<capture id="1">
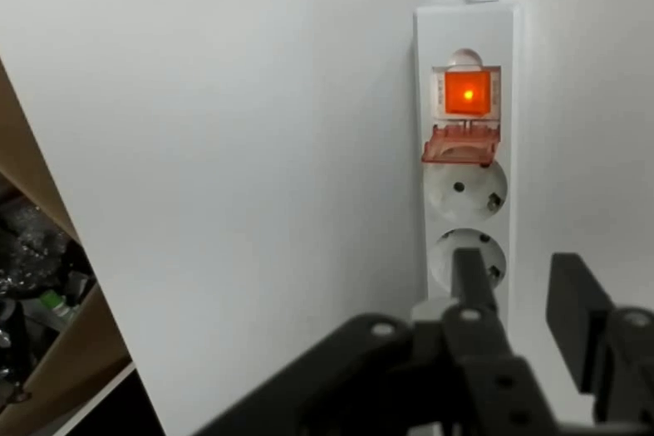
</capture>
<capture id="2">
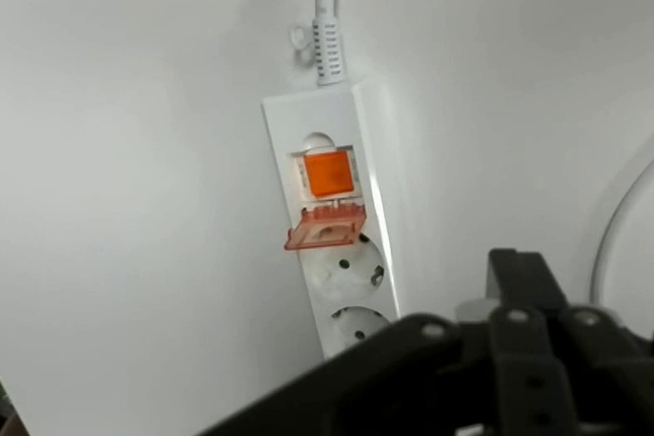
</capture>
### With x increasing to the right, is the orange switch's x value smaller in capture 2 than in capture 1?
yes

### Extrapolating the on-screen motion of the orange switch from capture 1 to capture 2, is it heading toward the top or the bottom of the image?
the bottom

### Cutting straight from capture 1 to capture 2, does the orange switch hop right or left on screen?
left

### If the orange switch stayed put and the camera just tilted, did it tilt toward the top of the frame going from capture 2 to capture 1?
no

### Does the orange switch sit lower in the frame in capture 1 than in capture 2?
no

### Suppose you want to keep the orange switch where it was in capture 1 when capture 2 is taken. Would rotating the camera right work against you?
yes

